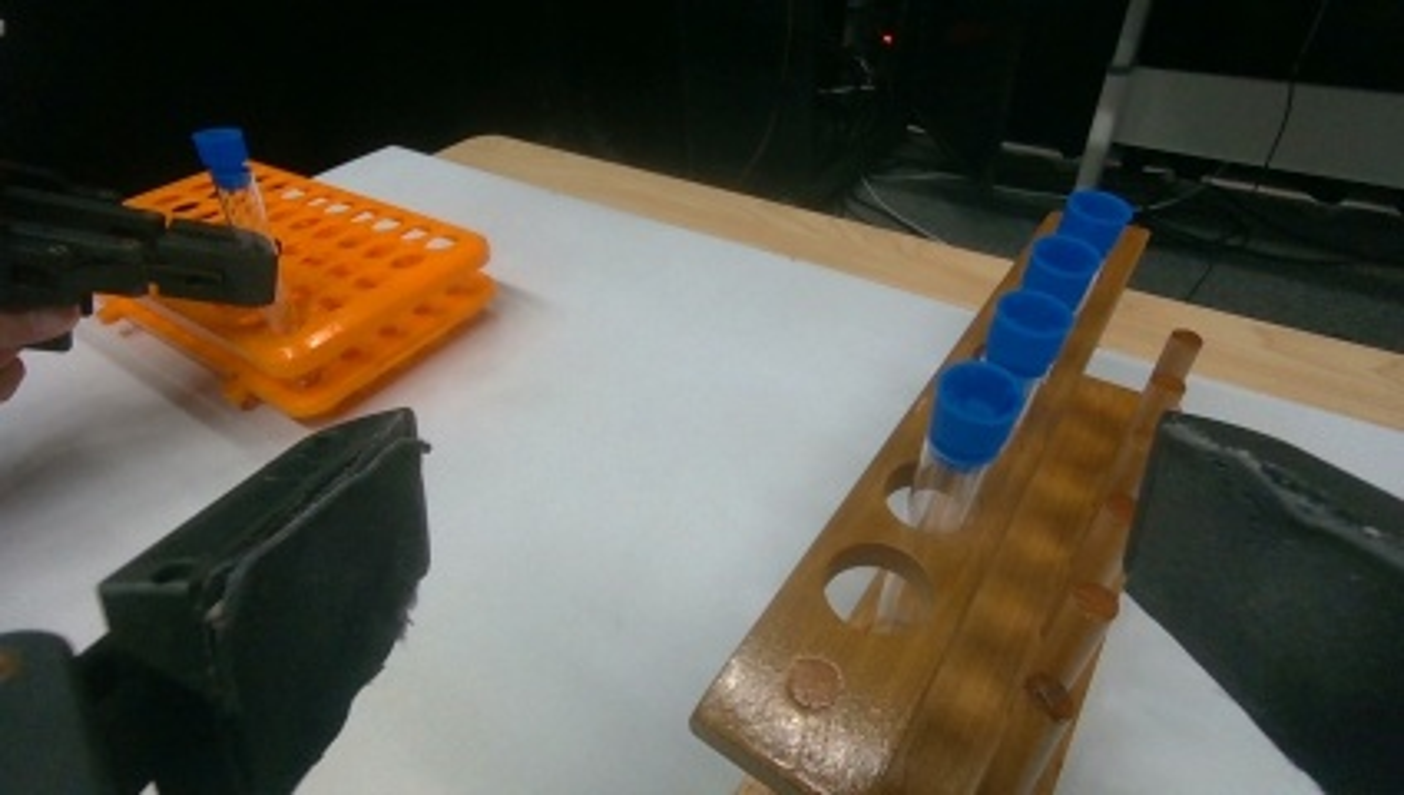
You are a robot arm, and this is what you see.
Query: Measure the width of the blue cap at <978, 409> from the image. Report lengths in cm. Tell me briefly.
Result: Best guess: 1.4 cm.
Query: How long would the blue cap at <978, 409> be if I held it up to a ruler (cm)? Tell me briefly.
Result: It measures roughly 2.0 cm.
